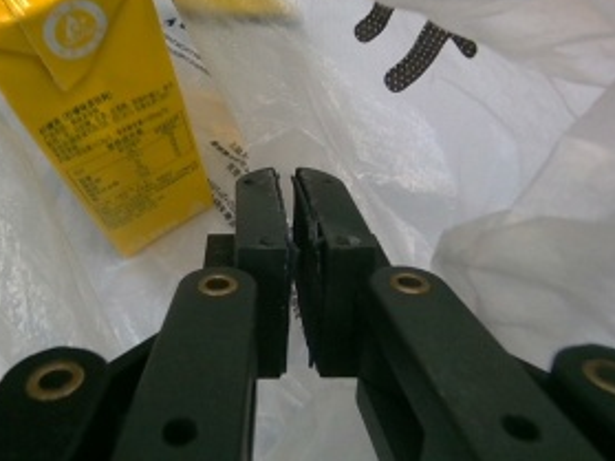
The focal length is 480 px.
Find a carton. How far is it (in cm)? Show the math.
Pixel: (87, 73)
Opposite edges: (7, 101), (164, 35)
Size in the image = √((164 − 7)² + (101 − 35)²) = 170 px
Physical size ≈ 4.0 cm
Depth = focal length × physical size / size in the image = 480 × 4.0 / 170 = 11.3 cm
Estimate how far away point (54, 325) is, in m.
0.171
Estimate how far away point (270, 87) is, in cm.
22.1
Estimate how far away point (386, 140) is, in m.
0.201
